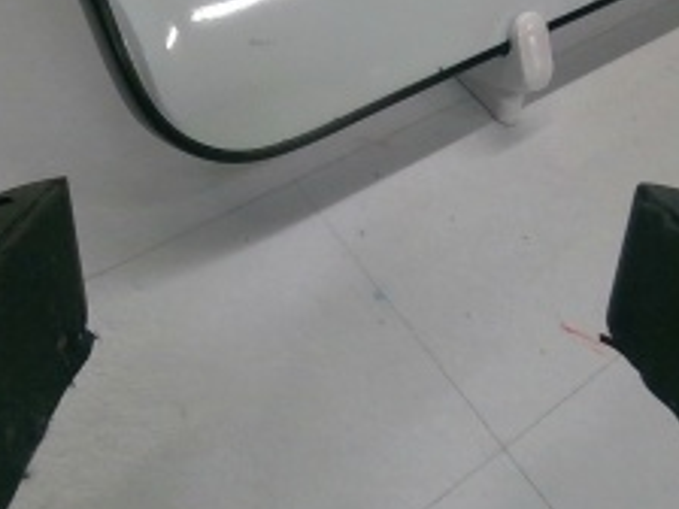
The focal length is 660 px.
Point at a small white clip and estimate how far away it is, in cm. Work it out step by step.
Location: (516, 74)
Edge pixels: (483, 104), (547, 40)
Size in the image = sqrt((547 - 483)**2 + (104 - 40)**2) = 91 px
Real size ~ 2.8 cm
Distance = focal length * real size / size in the image = 660 * 2.8 / 91 = 20.3 cm
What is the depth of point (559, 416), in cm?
16.7
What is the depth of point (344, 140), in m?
0.201
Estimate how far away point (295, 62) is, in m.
0.157
